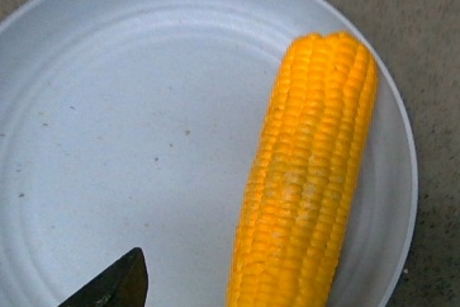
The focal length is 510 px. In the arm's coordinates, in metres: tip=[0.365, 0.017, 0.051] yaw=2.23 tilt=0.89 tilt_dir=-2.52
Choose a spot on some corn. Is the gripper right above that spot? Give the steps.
Corn: pixel (303, 179)
Going straight down, the gripper lands at: (306, 300)
Offset right in the image: about -0.002 m
Offset up in the image: about 0.047 m
Image right, in the arm's axes = (cos(yaw), sin(yaw)) = (cos(2.23), sin(2.23)) = (-0.612, 0.790)
Image up, in the arm's axes = (-sin(yaw), cos(yaw)) = (-0.790, -0.612)
Move = offset right * image right + offset up * image up = -0.002 * (-0.612, 0.790) + 0.047 * (-0.790, -0.612) = (-0.036, -0.030) m
Target = tip + move = (0.365, 0.017) + (-0.036, -0.030) = (0.329, -0.013) m
Distance to move = sqrt((-0.036)^2 + (-0.030)^2) = 0.047 m
Lined up (within 0.02 m)? 0.047 >= 0.02, so no
